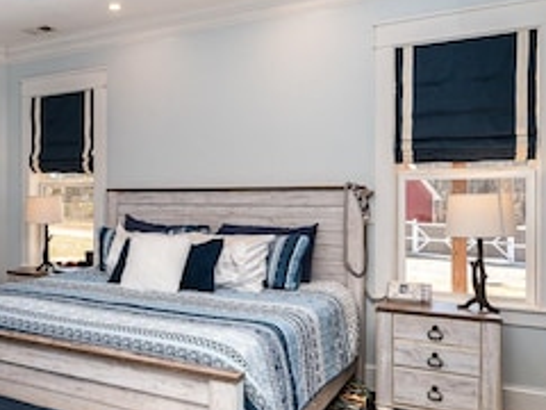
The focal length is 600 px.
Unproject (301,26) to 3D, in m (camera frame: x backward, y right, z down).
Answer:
(-4.22, 0.14, -1.19)

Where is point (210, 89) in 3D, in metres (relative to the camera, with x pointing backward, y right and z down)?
(-4.45, -0.49, -0.84)

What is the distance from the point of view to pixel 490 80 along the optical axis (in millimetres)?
3881

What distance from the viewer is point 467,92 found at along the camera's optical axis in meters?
3.92

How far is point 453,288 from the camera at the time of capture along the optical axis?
13.1 feet

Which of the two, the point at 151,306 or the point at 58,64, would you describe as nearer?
the point at 151,306

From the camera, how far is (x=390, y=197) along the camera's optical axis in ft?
13.2

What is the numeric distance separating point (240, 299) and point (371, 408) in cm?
111

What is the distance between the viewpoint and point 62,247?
202 inches

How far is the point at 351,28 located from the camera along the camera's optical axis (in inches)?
162

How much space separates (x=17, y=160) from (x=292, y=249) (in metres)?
2.82

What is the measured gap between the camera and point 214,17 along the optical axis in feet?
14.5

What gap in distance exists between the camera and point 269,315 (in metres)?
2.83

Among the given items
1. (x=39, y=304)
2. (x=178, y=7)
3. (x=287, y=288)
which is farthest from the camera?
(x=178, y=7)

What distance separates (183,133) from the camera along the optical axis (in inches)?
178

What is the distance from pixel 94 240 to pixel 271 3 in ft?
7.52

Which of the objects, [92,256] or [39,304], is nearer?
[39,304]

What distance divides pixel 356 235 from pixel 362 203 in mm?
201

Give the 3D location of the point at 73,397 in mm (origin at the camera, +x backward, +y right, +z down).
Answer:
(-2250, -778, 756)

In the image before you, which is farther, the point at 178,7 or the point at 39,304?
the point at 178,7

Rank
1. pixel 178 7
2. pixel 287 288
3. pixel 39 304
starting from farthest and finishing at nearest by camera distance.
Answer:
pixel 178 7 > pixel 287 288 > pixel 39 304

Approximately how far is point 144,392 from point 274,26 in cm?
290

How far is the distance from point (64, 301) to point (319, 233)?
1814mm
